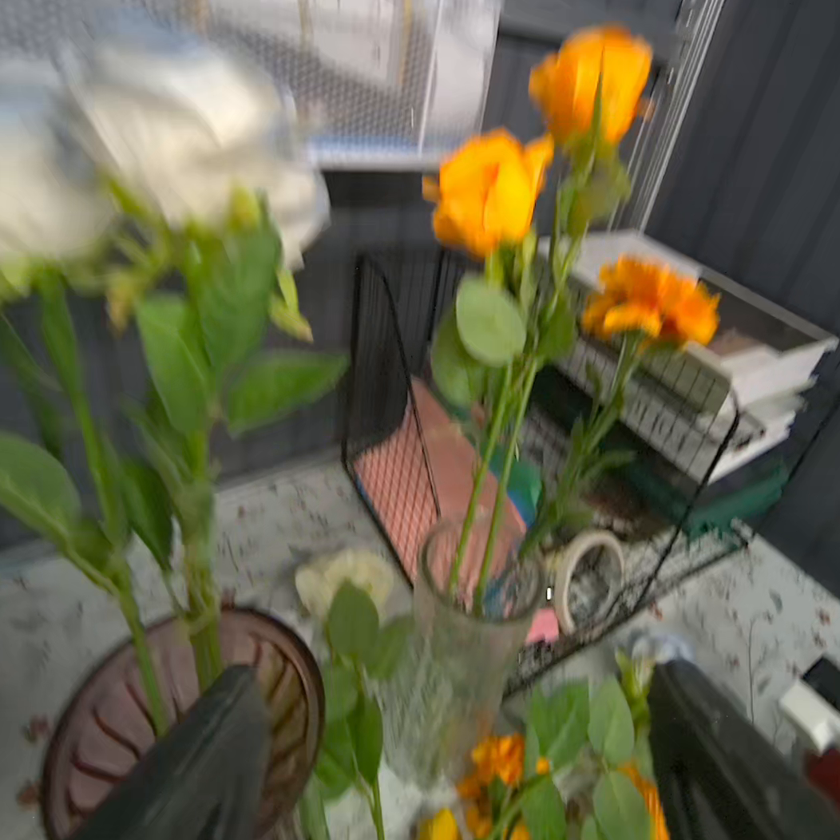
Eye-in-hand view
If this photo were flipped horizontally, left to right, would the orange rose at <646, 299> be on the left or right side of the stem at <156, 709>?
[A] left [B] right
[A]

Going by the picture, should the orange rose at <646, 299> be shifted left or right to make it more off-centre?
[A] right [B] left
[A]

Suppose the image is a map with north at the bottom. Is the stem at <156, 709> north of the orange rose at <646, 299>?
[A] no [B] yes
[B]

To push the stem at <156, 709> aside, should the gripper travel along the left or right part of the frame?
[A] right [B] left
[B]

